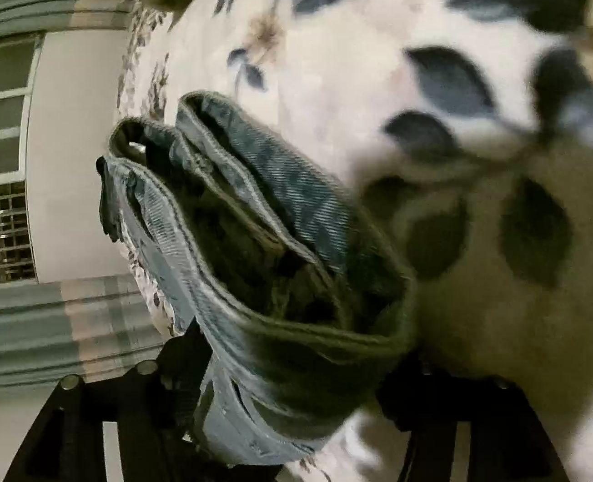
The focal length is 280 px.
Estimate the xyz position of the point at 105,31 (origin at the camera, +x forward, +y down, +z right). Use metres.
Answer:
(0.887, -1.102, -0.988)

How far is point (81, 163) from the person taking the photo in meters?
1.07

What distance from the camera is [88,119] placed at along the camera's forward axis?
3.432ft

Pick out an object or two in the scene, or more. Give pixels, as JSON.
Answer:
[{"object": "floral bedsheet", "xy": [379, 45]}, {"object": "jeans", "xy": [269, 249]}]

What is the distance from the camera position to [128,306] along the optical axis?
1.28 meters

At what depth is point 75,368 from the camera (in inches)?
42.83

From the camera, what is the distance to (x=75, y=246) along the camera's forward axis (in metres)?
1.12

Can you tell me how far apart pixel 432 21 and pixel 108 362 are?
5.814 feet

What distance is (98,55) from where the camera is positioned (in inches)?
37.90

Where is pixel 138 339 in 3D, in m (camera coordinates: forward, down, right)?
(1.324, 0.558, -0.885)

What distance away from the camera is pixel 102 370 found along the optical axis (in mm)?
1192

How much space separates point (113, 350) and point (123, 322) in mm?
191

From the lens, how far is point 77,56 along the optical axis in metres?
0.89
